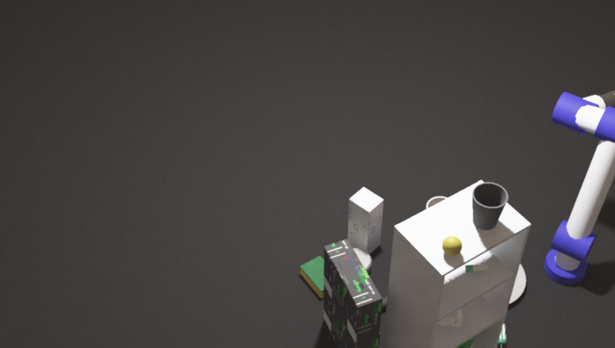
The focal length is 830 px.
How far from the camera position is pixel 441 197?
7.426ft

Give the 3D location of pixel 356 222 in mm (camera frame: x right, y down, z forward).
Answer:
(130, 128, 2204)

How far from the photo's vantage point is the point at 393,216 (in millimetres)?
2369

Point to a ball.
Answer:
(452, 246)

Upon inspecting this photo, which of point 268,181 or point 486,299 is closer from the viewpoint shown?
point 486,299

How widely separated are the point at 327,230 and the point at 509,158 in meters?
0.630

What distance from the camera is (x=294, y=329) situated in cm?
210.3

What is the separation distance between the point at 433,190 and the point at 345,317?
26.07 inches

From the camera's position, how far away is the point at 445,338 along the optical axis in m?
1.881

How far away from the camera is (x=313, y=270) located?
7.193ft

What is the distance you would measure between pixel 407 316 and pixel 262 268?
546 mm

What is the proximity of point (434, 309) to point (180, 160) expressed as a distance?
43.61 inches

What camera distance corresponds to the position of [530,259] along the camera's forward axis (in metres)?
2.253

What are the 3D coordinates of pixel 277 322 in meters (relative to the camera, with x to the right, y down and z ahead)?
(-0.077, 0.379, 2.119)

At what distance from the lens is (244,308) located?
215.0 cm

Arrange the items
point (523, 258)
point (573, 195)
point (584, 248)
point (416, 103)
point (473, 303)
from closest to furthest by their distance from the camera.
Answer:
point (473, 303) → point (584, 248) → point (523, 258) → point (573, 195) → point (416, 103)

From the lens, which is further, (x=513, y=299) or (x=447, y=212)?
(x=513, y=299)

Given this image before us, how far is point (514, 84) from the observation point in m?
2.779

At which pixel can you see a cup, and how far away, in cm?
(490, 200), 169.6 cm
